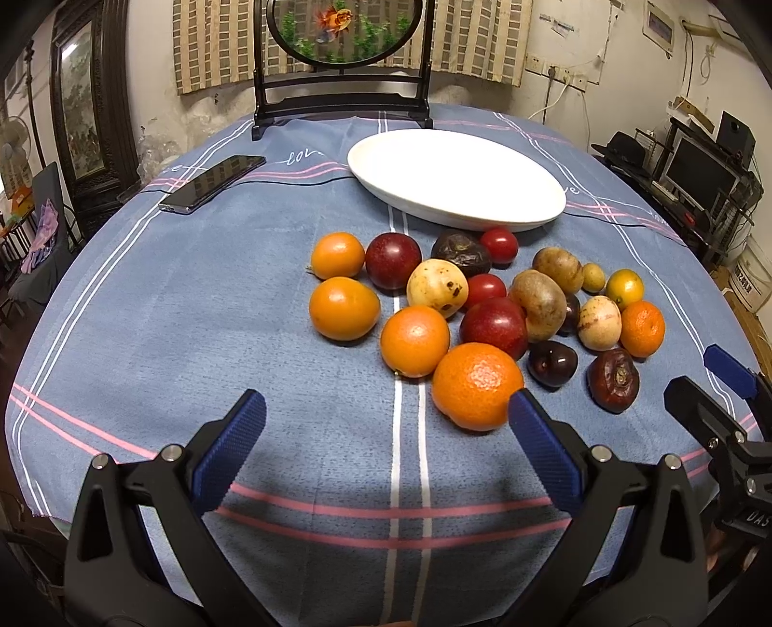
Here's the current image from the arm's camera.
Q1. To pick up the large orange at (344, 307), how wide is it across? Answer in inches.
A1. I'd estimate 1.5 inches.

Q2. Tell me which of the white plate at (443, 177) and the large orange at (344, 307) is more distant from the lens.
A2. The white plate, by depth.

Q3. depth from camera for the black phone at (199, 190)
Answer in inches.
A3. The depth is 11.9 inches.

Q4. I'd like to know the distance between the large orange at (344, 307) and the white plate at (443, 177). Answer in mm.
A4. ~253 millimeters

